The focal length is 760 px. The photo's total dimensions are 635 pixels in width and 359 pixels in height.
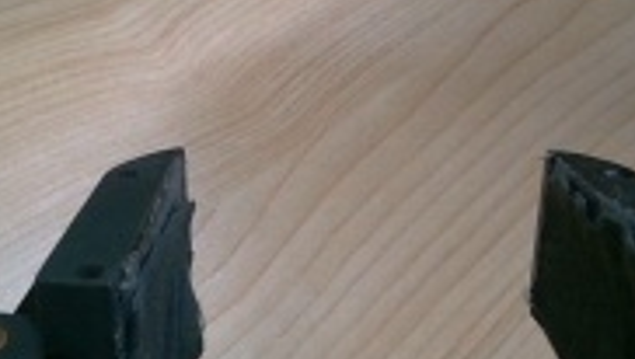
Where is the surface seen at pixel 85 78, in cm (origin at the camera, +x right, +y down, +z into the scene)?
(-6.0, -2.6, 19.5)

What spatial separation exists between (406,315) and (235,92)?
76 mm

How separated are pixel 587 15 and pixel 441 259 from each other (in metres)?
0.124

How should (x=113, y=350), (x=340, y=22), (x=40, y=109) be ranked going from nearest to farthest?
(x=113, y=350) < (x=40, y=109) < (x=340, y=22)

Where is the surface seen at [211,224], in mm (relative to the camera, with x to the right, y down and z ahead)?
(-27, 11, 188)

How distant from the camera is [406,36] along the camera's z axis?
0.241 metres

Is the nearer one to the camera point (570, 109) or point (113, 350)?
point (113, 350)

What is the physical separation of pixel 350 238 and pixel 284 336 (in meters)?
0.034

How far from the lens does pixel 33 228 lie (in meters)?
0.172

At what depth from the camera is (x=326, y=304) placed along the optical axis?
0.621ft

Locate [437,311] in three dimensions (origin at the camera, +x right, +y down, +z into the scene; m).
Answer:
(0.031, 0.035, 0.199)

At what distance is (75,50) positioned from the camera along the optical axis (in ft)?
0.649

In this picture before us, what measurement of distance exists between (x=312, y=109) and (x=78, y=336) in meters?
0.149

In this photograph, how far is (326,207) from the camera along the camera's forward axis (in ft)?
0.663

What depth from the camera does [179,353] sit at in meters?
0.095

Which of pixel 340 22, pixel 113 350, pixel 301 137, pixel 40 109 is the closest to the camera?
pixel 113 350

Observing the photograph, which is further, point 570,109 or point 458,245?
point 570,109

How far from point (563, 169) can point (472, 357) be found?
108 mm

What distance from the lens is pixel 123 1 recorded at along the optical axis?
21.0cm

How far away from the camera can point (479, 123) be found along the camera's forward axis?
235mm

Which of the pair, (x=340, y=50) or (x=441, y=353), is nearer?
(x=441, y=353)

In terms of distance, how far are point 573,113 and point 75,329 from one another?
0.212 metres

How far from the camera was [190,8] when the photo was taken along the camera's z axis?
0.217 m
